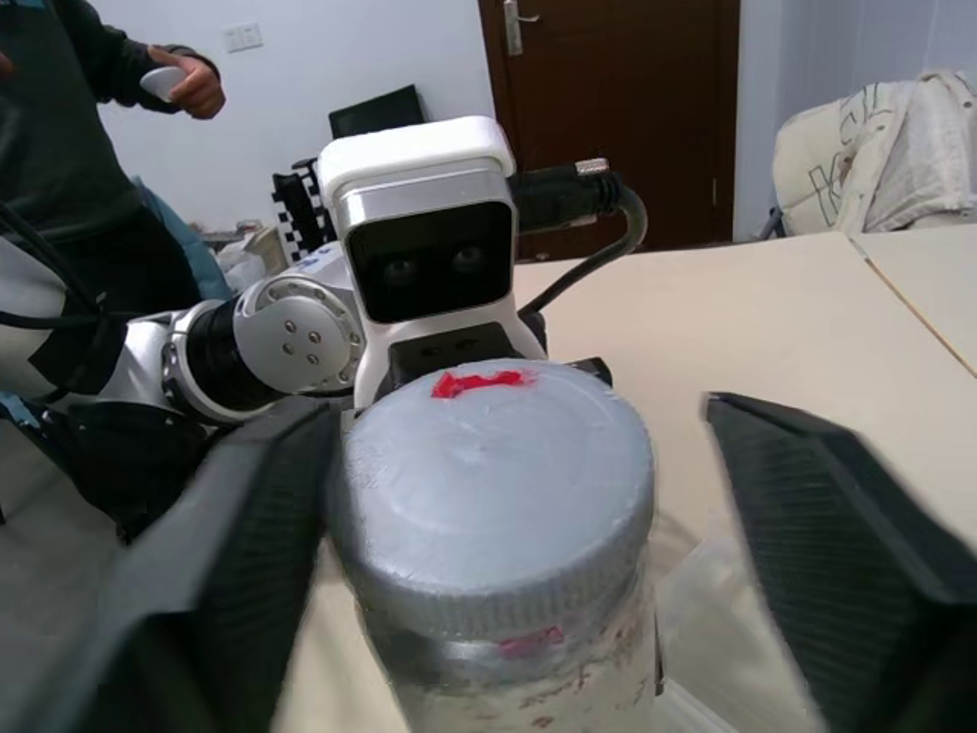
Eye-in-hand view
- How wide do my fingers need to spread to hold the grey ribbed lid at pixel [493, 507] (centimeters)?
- roughly 4.6 cm
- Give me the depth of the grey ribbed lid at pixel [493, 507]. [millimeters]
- The grey ribbed lid at pixel [493, 507] sits about 81 mm away.
